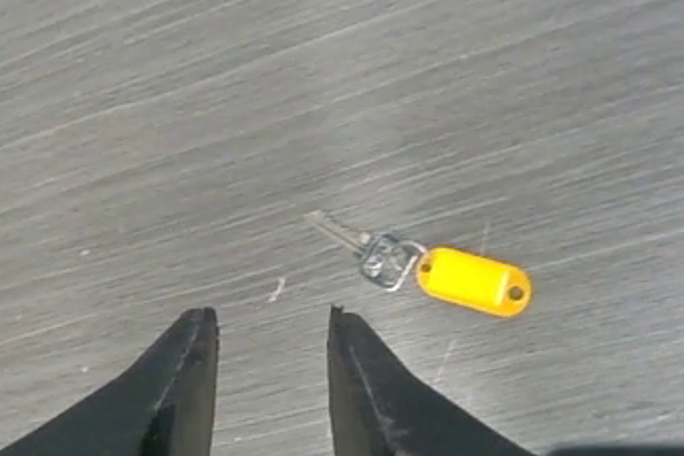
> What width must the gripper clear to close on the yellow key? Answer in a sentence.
Width-wise, the yellow key comes in at 2.2cm.
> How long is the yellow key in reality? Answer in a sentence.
Taking its longest dimension, the yellow key measures about 4.8cm.
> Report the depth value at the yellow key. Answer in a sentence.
The z-distance from the camera to the yellow key is 33.9cm.
